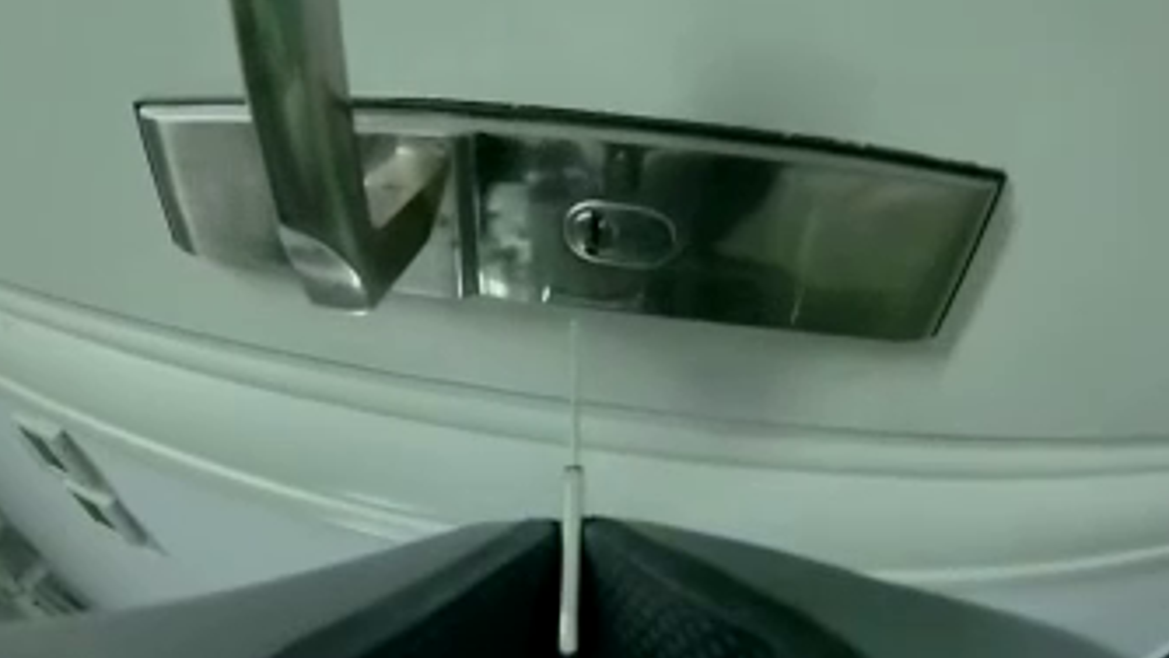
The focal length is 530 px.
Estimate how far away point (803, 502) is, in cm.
24.0
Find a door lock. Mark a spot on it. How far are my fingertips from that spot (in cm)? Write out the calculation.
Where the fingertips would meet: at (541, 508), depth ≈ 10.7 cm
Door lock: at (617, 236), depth ≈ 17.4 cm
Ahead = object depth - fingertip depth = 17.4 - 10.7 = 6.7 cm
Right of the fingertips ≈ 2.1 cm
Down from the fingertips ≈ -6.1 cm
Distance = √(ahead² + right² + down²) = √(6.7² + 2.1² + (-6.1)²) = 9.3 cm
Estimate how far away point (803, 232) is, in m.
0.17
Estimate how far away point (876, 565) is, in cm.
24.4
